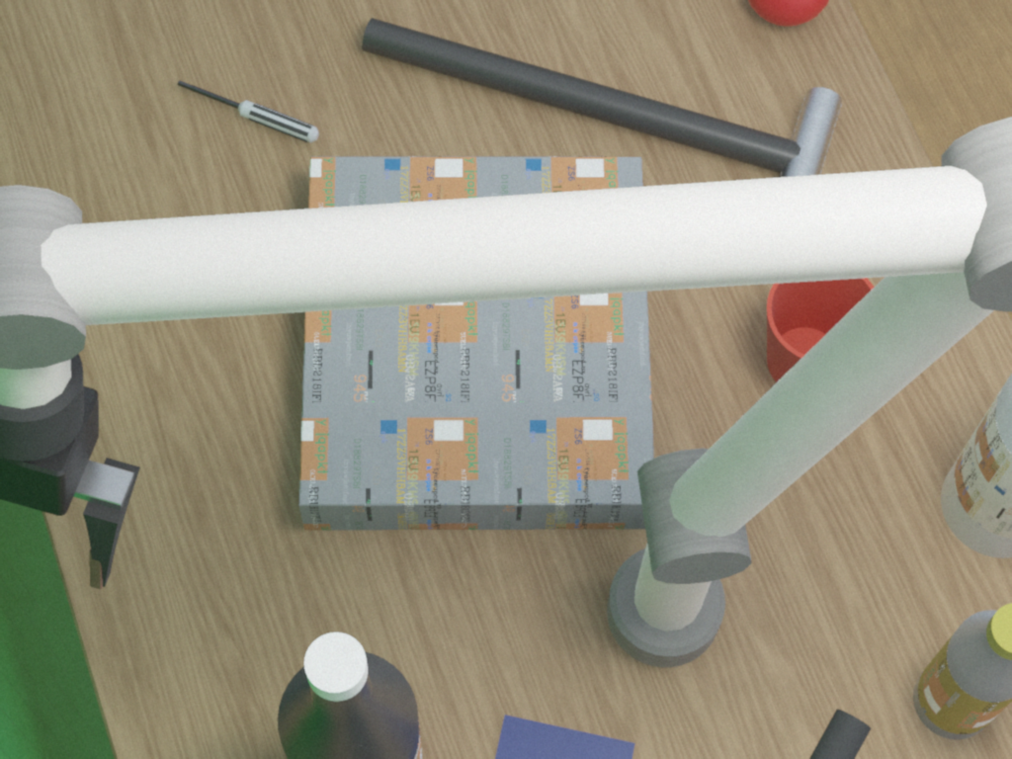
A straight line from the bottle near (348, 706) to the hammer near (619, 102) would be 0.58 metres long.
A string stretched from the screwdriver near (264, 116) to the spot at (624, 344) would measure 0.32 metres.
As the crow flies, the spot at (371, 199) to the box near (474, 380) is 0.15 metres.
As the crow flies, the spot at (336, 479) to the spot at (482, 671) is 0.15 metres.
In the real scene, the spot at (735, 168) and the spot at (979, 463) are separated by 0.31 metres, point to point.
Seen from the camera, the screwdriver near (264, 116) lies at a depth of 1.43 metres.
